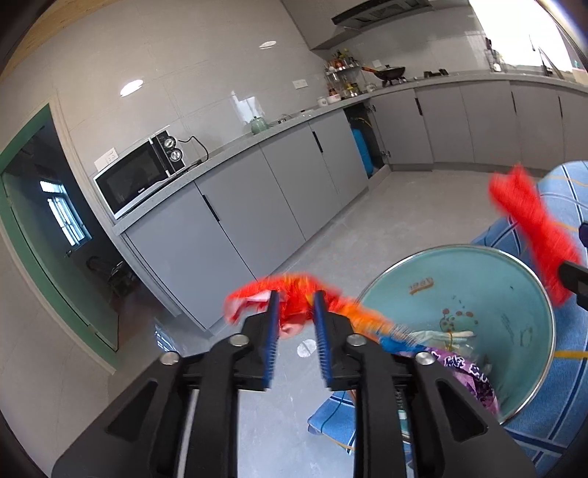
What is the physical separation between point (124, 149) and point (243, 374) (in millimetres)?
1633

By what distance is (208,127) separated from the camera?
141.4 cm

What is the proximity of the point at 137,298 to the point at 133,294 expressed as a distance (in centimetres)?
19.9

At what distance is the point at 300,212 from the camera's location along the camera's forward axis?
1331mm

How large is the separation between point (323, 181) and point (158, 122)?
3.991ft

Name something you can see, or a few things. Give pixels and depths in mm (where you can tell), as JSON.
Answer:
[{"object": "teal bin", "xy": [522, 371]}, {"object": "blue checked cloth", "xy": [566, 416]}, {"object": "red-orange wrapper", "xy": [290, 305], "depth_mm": 118}]

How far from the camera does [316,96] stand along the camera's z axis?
193.1 cm

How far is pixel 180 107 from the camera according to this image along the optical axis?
4.109 ft

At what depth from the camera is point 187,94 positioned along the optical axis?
4.114ft

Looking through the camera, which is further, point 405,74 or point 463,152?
point 405,74

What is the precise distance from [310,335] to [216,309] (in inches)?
20.34

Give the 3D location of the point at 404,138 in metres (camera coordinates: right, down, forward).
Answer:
(0.938, -0.884, 1.629)

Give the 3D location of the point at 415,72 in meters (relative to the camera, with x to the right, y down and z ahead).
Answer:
(1.161, -1.631, 1.492)

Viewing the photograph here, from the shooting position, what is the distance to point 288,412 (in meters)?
0.637

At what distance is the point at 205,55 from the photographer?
1.236 m

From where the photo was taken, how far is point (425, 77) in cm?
125.6

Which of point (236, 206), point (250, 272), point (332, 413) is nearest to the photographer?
point (332, 413)

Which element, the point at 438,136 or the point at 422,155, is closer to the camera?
the point at 438,136
